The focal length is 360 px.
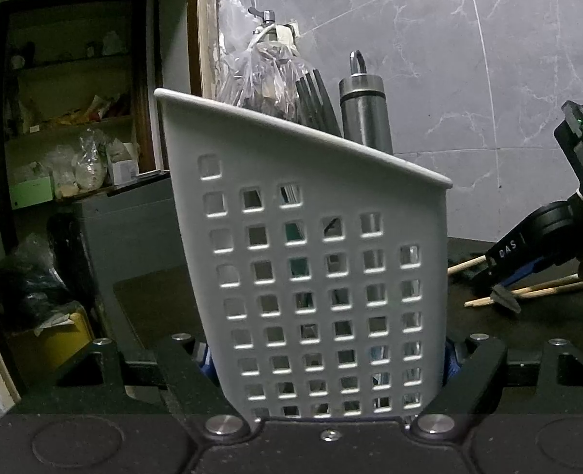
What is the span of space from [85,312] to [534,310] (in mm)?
1613

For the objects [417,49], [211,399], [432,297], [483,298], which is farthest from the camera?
[417,49]

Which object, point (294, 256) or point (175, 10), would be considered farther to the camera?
point (175, 10)

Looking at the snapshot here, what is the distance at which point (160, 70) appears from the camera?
1.721 m

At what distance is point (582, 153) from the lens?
17.9cm

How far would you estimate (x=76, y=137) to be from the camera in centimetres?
167.8

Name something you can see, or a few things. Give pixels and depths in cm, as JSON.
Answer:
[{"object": "dark table", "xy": [536, 320], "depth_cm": 25.5}, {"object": "white perforated utensil holder", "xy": [312, 267], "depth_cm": 9.4}]

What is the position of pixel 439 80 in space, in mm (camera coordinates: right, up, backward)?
(231, 251, -508)

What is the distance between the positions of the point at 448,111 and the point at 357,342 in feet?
1.720

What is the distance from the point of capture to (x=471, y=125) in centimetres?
48.5

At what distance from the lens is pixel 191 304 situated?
0.421 meters

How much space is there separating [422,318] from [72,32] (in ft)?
7.501

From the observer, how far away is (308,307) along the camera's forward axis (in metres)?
0.098

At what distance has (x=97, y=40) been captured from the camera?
1637 millimetres

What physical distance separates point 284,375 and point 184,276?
0.460 metres

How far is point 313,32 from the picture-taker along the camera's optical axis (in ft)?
2.333

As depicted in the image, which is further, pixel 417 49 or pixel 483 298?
pixel 417 49

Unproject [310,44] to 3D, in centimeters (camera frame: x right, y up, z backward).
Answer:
(3.4, 42.7, -72.9)
